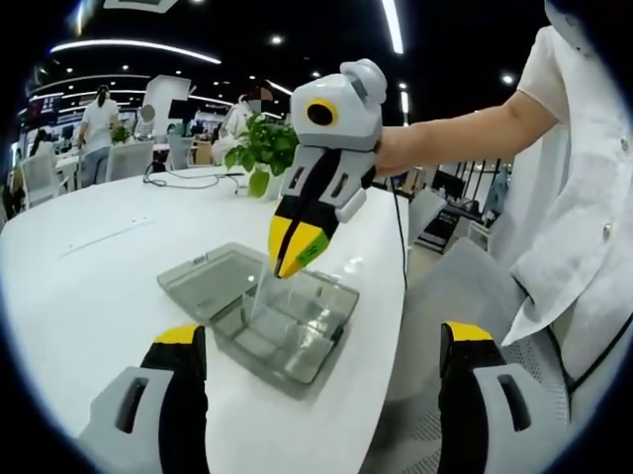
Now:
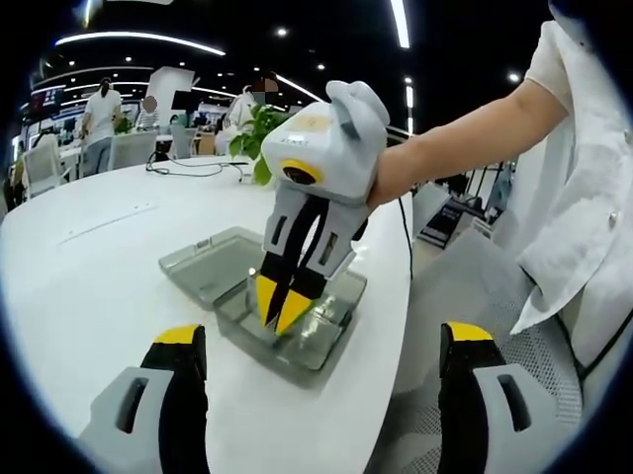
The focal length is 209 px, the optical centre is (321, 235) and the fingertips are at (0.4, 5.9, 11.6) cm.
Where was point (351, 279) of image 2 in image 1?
[344, 293]
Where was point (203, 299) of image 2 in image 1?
[200, 315]
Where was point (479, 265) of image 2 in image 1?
[473, 274]
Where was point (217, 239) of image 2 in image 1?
[213, 255]
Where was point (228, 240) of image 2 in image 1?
[224, 256]
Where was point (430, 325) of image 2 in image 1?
[423, 336]
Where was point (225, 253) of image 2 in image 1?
[220, 269]
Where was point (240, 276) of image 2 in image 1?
[235, 293]
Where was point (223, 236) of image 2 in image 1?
[219, 252]
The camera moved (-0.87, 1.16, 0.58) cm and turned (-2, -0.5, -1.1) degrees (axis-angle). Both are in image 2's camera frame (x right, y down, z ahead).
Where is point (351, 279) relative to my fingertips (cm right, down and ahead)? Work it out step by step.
Same point in image 1: (344, 293)
Lens distortion: small
Corrected for the turn = (344, 293) rotated by (2, 0.5, 1.1) degrees = (345, 286)
Disparity in y = 286 − 279 = 7 px, too small to triangulate
Estimated depth ≈ 27.4 cm
Right of the camera ≈ 4.1 cm
Down from the camera ≈ 5.9 cm
From the fingertips = (right, down, depth) − fingertips = (4.1, 5.9, 27.4) − (0.4, 5.9, 11.6) = (3.7, 0.0, 15.8) cm
Between the fingers? no
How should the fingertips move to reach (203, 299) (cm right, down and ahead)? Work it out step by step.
Same point in image 1: (200, 315)
Lens distortion: too large to triangulate
Estimated depth ≈ 18.2 cm
Right of the camera ≈ -12.1 cm
Down from the camera ≈ 6.5 cm
From the fingertips = (right, down, depth) − fingertips = (-12.1, 6.5, 18.2) − (0.4, 5.9, 11.6) = (-12.5, 0.6, 6.6) cm
Between the fingers? no
